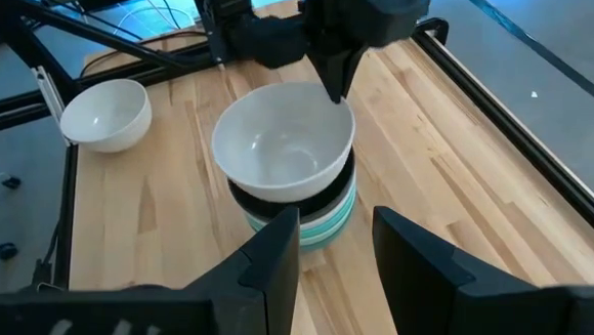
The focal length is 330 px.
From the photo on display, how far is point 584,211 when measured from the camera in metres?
0.464

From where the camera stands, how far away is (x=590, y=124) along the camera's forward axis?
157.7 centimetres

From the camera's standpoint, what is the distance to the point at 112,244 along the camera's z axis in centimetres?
52.8

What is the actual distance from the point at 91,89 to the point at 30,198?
141.2 cm

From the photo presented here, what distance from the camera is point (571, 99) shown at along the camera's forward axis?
1.672 m

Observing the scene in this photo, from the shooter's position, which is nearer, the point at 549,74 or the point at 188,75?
the point at 188,75

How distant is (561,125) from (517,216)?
1.513 m

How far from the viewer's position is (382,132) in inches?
23.39

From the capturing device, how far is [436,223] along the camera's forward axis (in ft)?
1.600

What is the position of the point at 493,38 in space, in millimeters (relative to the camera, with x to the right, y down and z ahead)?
(1215, -800, 2004)

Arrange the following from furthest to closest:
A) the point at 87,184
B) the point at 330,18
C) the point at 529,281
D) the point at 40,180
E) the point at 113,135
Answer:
the point at 40,180 > the point at 87,184 > the point at 113,135 > the point at 529,281 > the point at 330,18

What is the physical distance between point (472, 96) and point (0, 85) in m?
2.848

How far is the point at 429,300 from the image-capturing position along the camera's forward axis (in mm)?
67

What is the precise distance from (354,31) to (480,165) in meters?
0.371

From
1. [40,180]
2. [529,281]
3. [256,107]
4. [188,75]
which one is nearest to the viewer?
[256,107]

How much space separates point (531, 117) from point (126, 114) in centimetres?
182.0

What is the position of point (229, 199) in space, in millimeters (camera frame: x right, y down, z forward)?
(-109, 52, 551)

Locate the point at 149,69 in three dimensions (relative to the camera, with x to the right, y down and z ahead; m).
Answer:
(-0.329, -0.219, 0.748)

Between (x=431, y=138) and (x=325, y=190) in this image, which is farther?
(x=431, y=138)

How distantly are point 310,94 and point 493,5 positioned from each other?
244.8 centimetres

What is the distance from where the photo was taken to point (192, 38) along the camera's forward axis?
32.18 inches

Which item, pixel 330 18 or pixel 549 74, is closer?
pixel 330 18

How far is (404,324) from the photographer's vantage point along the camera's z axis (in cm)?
8.1
